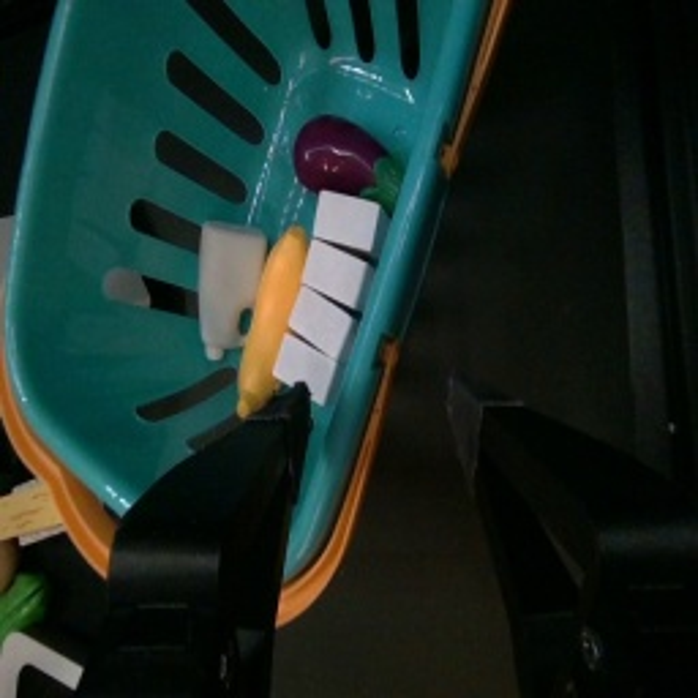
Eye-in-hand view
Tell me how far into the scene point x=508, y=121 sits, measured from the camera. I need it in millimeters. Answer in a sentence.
The distance between the lens and point x=508, y=121 is 246 millimeters.
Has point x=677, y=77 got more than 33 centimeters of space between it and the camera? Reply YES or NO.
NO.
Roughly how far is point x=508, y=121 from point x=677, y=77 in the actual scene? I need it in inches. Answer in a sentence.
From point x=508, y=121 to point x=677, y=77 it is 3.3 inches.
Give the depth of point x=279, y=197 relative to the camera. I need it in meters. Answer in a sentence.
The camera sees point x=279, y=197 at a depth of 0.288 meters.
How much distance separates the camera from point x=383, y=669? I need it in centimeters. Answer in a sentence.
From the lens, point x=383, y=669 is about 27.2 centimeters away.
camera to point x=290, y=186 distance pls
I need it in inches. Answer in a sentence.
The z-distance from the camera to point x=290, y=186 is 11.2 inches.
